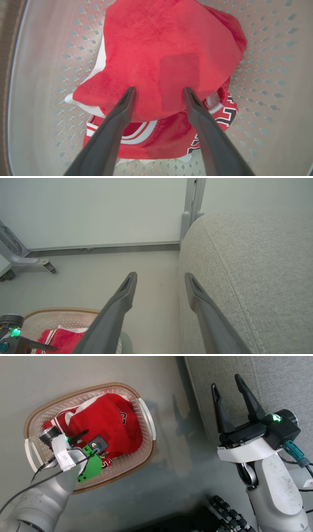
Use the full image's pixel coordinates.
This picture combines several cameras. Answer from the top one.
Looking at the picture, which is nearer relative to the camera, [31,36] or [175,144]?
[31,36]

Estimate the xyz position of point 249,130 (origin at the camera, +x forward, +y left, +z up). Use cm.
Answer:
(14.0, -11.1, -5.5)

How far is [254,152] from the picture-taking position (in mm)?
125

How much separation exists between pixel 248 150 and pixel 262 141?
0.067 feet

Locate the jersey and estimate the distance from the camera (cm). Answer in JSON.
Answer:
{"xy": [171, 139], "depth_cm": 15.5}

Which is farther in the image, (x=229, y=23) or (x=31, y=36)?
(x=229, y=23)

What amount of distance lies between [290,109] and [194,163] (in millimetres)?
148

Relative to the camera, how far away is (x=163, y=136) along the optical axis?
6.04 inches

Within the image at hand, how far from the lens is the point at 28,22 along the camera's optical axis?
8.2 centimetres

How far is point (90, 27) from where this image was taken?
5.32 inches

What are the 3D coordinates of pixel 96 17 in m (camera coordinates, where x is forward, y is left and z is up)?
(0.138, 0.071, 0.078)

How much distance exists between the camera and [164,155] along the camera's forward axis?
0.160 meters

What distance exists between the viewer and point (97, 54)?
156 mm

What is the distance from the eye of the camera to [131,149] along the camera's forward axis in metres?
0.150

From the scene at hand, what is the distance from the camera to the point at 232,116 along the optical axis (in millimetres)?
162

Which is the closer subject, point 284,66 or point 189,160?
point 284,66

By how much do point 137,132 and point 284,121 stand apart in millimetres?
149

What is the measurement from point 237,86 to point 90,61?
207 millimetres
